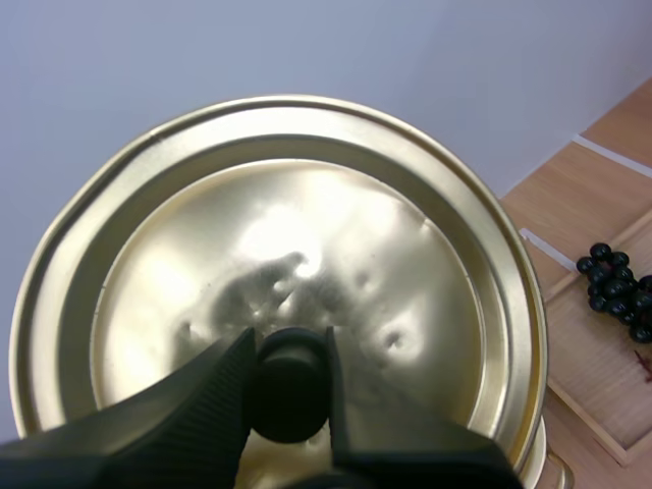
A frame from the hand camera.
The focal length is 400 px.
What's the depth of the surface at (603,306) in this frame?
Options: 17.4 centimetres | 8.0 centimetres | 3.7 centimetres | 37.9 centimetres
37.9 centimetres
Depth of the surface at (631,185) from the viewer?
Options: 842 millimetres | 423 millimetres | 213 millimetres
423 millimetres
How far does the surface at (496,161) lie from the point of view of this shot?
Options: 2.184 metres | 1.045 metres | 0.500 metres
0.500 metres
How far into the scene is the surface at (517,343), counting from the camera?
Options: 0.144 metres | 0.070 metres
0.144 metres
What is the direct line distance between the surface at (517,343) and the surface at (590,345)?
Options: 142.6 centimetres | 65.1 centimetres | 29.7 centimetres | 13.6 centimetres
29.7 centimetres
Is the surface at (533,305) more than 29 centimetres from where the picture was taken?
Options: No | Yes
No
